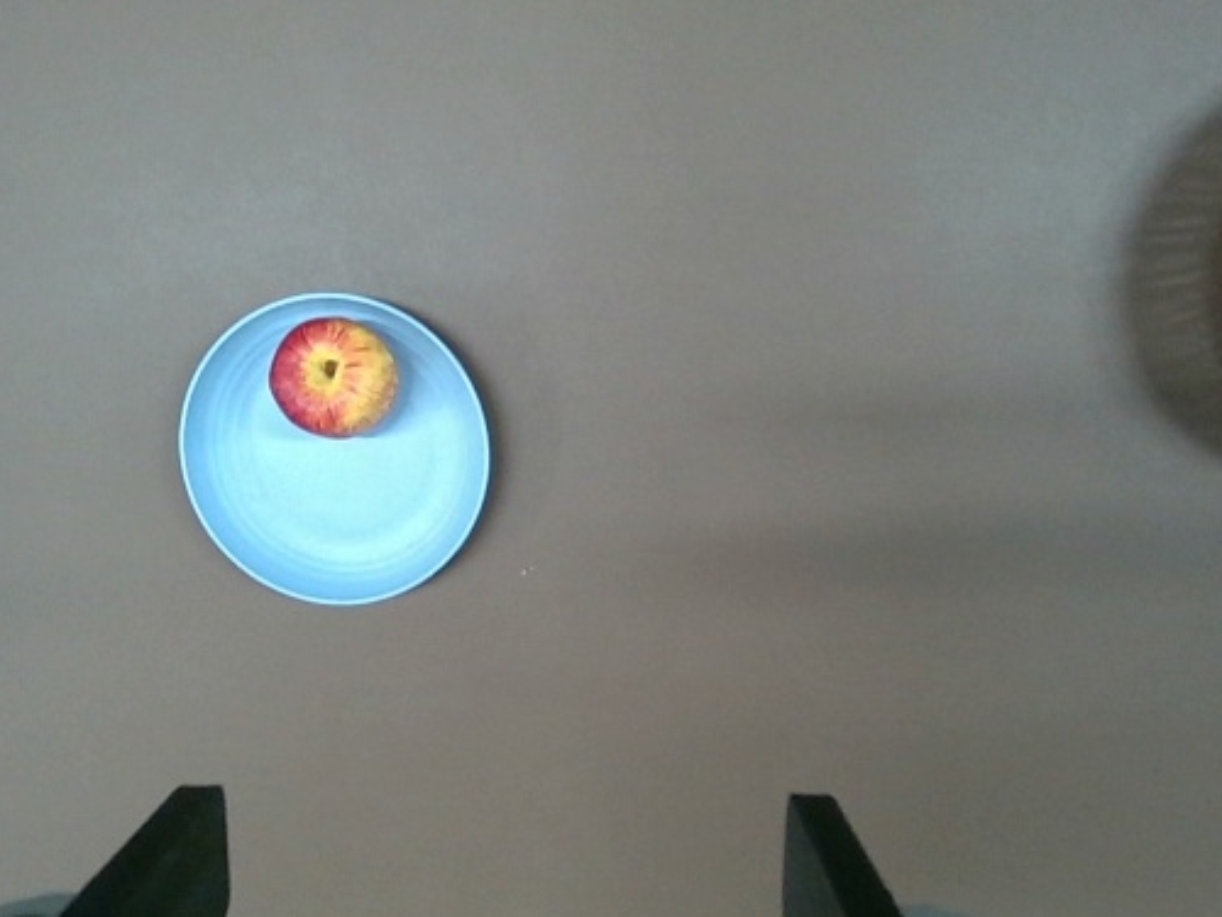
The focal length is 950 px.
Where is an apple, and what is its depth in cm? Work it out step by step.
Pixel: (333, 368)
Endpoints: (270, 377), (397, 377)
Apparent size = 397 - 270 = 127 px
Physical size ≈ 7.3 cm
Depth = focal length × physical size / apparent size = 950 × 7.3 / 127 = 54.6 cm
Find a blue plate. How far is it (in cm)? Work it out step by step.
Pixel: (333, 522)
Endpoints: (179, 448), (490, 448)
Apparent size = 490 - 179 = 311 px
Physical size ≈ 19.9 cm
Depth = focal length × physical size / apparent size = 950 × 19.9 / 311 = 60.8 cm
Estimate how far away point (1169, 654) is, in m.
0.624
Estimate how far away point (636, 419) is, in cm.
60.9
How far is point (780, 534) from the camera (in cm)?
61.9
